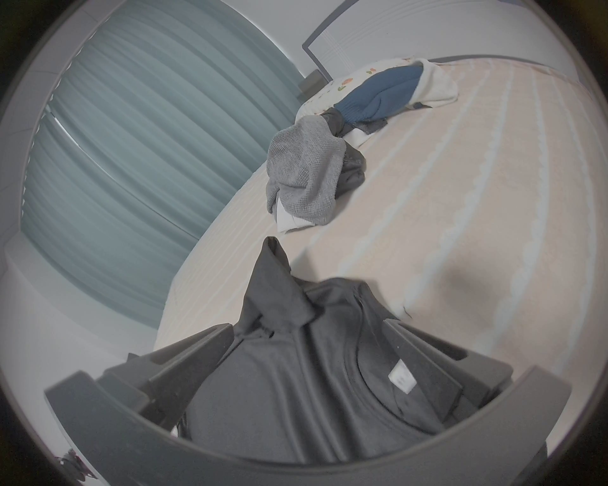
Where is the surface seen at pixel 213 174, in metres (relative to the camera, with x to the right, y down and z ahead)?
(-0.714, -0.548, 1.147)

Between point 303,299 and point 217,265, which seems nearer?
point 303,299

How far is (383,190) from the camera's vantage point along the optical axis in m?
0.209

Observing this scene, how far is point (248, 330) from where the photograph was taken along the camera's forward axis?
206 mm

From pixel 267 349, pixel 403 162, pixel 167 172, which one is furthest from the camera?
pixel 167 172

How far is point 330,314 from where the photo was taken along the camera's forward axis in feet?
0.518

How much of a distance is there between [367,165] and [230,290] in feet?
1.226

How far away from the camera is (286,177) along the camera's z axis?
0.252 m

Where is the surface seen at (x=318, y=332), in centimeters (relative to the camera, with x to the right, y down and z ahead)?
(1.6, 9.1, 15.4)

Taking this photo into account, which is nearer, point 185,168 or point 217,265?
point 217,265

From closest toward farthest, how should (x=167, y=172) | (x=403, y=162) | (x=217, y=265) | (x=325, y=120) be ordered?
1. (x=403, y=162)
2. (x=325, y=120)
3. (x=217, y=265)
4. (x=167, y=172)

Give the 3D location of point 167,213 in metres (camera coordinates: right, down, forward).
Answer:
(-1.145, -0.253, 1.124)

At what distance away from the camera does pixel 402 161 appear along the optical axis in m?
0.212

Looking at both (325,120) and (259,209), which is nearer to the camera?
(325,120)

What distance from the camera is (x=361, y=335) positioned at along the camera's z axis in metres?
0.130

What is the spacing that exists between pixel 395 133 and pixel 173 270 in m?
1.912

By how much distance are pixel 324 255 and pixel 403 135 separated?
0.272 meters

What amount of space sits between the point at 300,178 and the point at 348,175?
0.077 meters

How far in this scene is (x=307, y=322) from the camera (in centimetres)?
15.5

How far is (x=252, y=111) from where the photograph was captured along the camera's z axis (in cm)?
102.8

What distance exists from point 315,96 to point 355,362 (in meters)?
1.161

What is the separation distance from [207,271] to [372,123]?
657mm

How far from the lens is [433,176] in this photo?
0.165m
